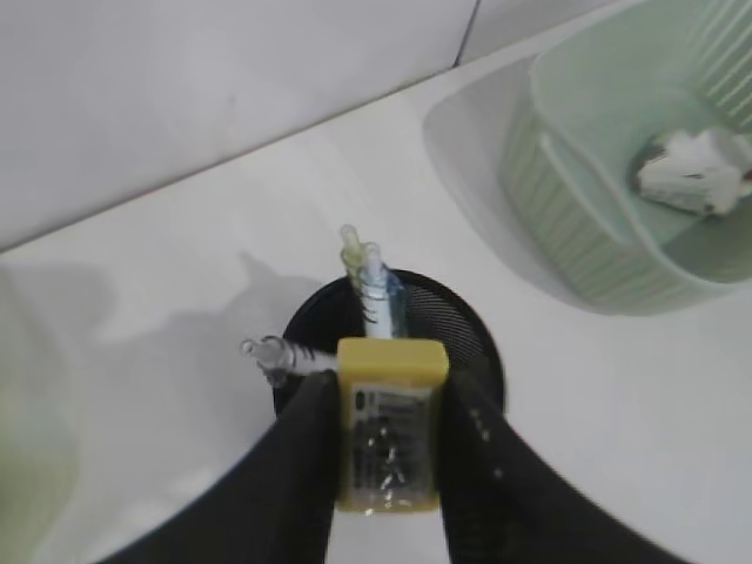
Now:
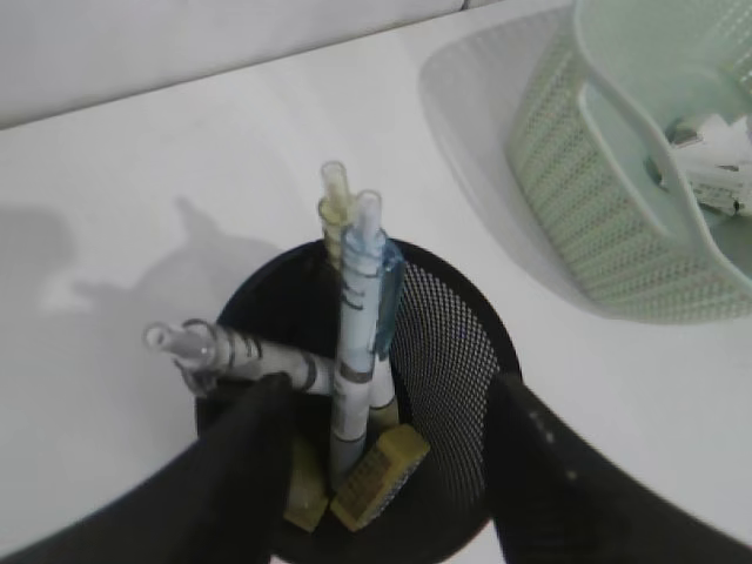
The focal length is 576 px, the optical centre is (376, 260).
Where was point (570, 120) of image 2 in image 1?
[540, 158]
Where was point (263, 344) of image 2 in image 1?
[314, 351]
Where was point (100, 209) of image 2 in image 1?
[183, 264]
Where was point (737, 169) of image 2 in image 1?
[702, 177]
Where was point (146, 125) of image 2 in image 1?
[210, 195]
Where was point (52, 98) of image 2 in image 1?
[139, 182]
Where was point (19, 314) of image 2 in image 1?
[132, 349]
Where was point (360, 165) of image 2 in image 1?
[379, 207]
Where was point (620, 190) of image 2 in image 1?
[585, 211]
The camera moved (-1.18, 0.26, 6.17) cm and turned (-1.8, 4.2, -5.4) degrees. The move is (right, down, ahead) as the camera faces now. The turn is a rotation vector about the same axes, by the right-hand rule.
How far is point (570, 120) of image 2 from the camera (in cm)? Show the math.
Match in image 1: (540, 158)
Lens distortion: small
Without the rotation = (540, 158) rotated by (1.8, -4.2, 5.4) degrees = (506, 155)
Parallax in x = 506 - 570 = -64 px
Pixels from centre = 506 - 376 = 130 px
Depth = (focal length × move right - pixels from centre × move ahead) / parallax = (576 × (-1.18) - 130 × 6.17) / (-64) = (-679.68 - 802.1) / (-64) = -1481.78 / (-64) = 23.2 cm
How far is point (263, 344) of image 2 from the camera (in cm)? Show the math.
Match in image 1: (314, 351)
Lens distortion: small
Without the rotation = (314, 351) rotated by (1.8, -4.2, 5.4) degrees = (264, 325)
Parallax in y = 325 - 344 = -19 px
Pixels from centre = 325 - 260 = 65 px
Depth = (focal length × move down - pixels from centre × move ahead) / parallax = (576 × 0.26 - 65 × 6.17) / (-19) = (149.76 - 401.05) / (-19) = -251.29 / (-19) = 13.2 cm
